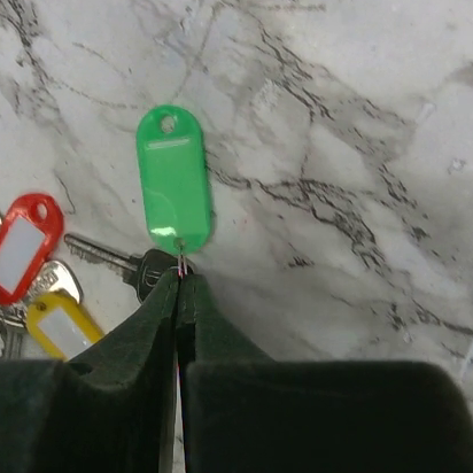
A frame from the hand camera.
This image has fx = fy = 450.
1. Ignore everything else; how wide is the green tag near (171, 157)?
(A) 0.02 m
(B) 0.04 m
(A) 0.02 m
2. Actual length of the green tag near (171, 157), please.
(A) 0.05 m
(B) 0.03 m
(C) 0.01 m
(A) 0.05 m
3. What distance is there between the green tag near (171, 157) and the red-tagged key near (29, 234)?
(A) 0.05 m
(B) 0.07 m
(B) 0.07 m
